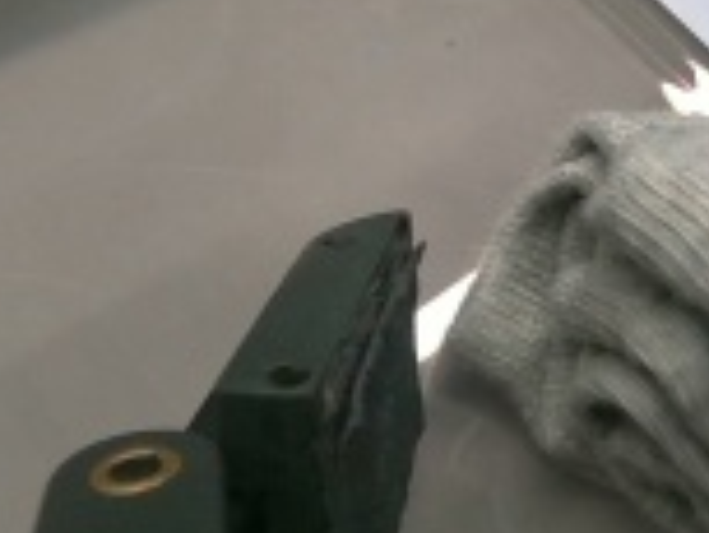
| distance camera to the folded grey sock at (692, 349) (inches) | 3 |
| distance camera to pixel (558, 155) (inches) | 4 |
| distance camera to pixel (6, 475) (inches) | 5 |
